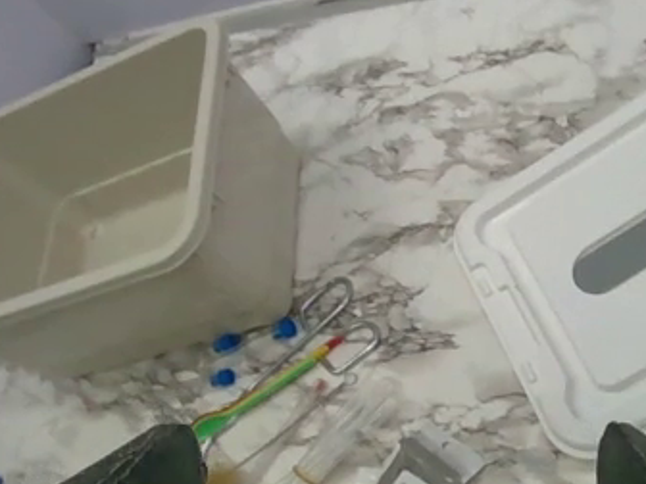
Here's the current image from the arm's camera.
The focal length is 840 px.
camera depth of the surface at (448, 93): 27 inches.
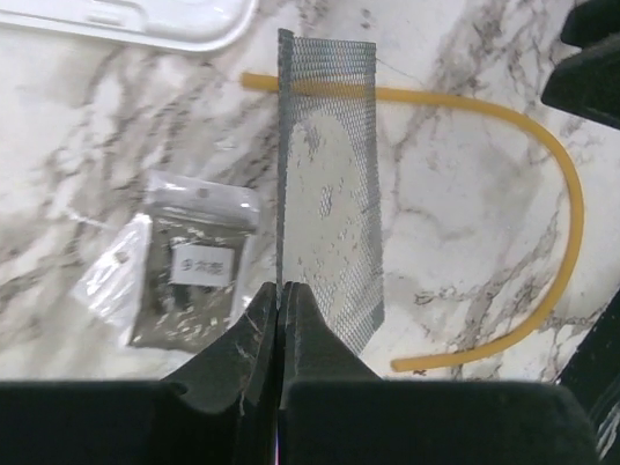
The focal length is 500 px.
camera depth of the surface at (229, 35): 10 inches.
